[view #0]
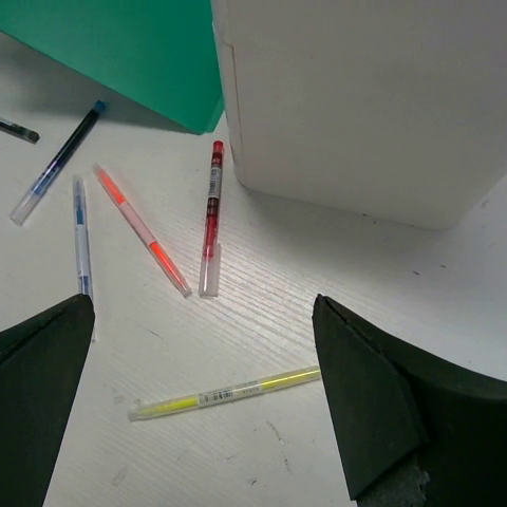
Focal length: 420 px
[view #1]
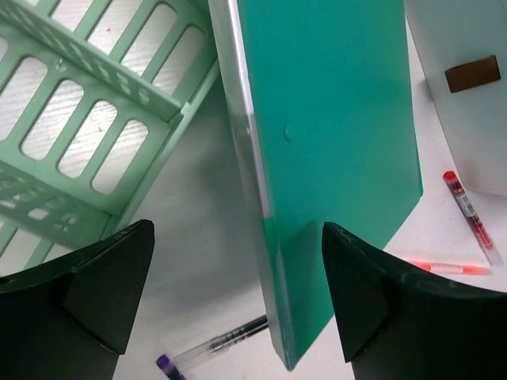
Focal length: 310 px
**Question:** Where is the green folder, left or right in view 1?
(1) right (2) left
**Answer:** (1)

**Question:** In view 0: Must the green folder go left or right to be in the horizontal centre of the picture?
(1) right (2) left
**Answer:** (1)

